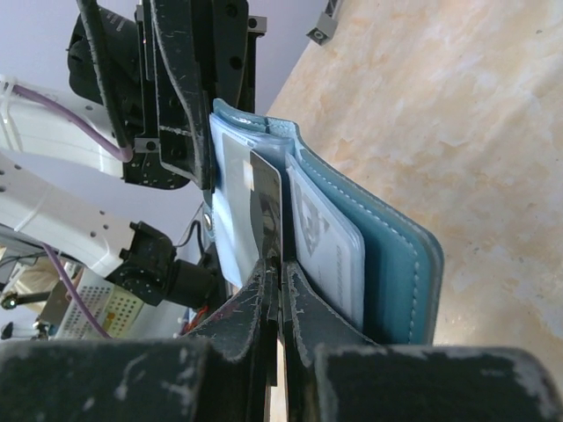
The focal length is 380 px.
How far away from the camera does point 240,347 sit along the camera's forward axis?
6.8cm

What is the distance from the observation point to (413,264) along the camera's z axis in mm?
77

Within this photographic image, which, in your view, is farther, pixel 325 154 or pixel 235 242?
pixel 325 154

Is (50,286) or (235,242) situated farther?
(50,286)

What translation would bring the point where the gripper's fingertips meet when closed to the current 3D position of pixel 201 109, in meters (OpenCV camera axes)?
(-0.041, -0.074, 0.047)

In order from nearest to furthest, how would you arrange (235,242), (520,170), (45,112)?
(235,242) < (520,170) < (45,112)

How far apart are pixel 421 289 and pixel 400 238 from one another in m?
0.01

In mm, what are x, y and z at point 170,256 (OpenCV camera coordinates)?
(-153, 63, 529)

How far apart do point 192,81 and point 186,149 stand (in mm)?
42

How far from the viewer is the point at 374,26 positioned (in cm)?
46.6

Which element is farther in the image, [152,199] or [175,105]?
[152,199]

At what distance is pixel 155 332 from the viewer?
29.22 inches

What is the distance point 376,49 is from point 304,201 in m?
0.38

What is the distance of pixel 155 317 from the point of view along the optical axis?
0.78 metres

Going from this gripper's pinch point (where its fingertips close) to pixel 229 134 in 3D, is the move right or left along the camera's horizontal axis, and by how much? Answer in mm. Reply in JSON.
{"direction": "left", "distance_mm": 21}

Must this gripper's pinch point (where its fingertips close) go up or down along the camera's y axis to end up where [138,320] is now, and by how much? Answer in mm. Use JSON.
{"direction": "down", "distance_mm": 237}

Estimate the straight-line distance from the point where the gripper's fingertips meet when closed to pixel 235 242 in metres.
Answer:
0.04

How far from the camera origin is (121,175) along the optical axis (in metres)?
0.36

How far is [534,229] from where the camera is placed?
0.660 feet

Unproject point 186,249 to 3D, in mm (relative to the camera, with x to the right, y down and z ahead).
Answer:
(-197, 80, 798)

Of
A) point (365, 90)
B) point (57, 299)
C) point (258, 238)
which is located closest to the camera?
point (258, 238)

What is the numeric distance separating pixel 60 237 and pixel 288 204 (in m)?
0.41

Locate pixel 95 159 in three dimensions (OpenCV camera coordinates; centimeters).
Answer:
(-17.2, -4.8, 35.5)

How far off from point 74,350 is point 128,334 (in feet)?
3.24

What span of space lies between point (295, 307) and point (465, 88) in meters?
0.27

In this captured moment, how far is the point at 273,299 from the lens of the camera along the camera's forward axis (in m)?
0.10

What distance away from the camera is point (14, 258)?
767mm
